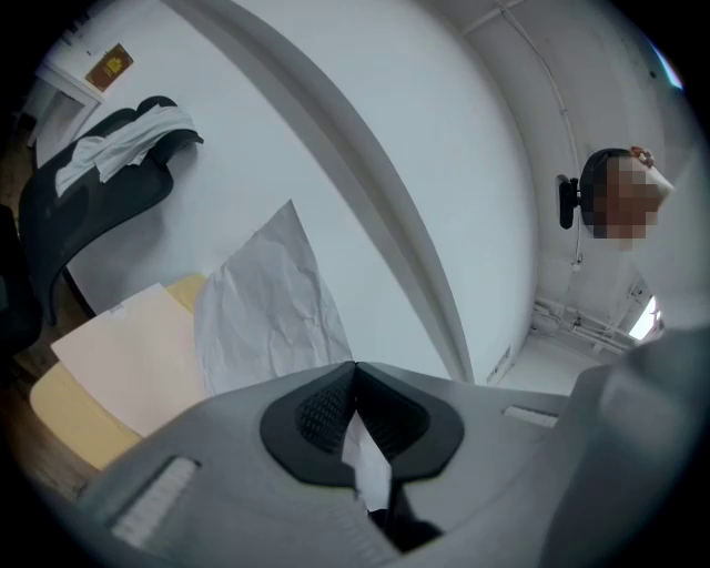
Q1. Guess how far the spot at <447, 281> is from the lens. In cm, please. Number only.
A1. 78.4

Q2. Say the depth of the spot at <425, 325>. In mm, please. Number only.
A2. 1073

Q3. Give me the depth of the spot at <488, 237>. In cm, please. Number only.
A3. 87.4

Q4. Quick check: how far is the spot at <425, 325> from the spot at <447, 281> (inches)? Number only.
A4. 16.5

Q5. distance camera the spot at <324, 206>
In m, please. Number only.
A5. 0.640

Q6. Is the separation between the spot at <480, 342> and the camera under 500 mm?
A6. no

